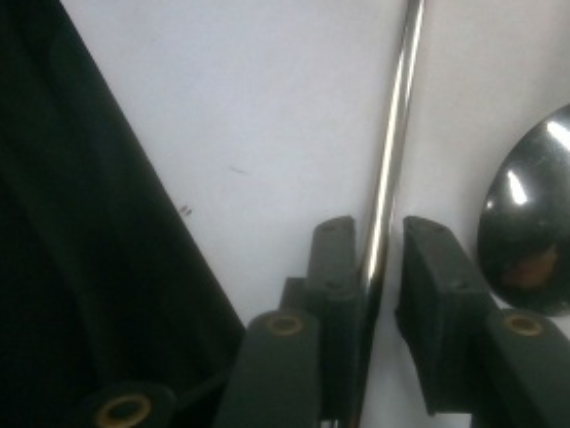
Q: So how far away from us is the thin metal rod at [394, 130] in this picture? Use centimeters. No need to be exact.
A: 12 centimeters.
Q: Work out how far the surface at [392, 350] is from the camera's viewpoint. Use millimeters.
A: 106 millimeters.
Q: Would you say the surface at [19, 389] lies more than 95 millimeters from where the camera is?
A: Yes.
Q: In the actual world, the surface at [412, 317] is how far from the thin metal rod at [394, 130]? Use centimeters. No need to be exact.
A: 5 centimeters.
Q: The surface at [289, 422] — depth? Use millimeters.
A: 49 millimeters.
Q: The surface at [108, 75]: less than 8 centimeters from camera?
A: No.
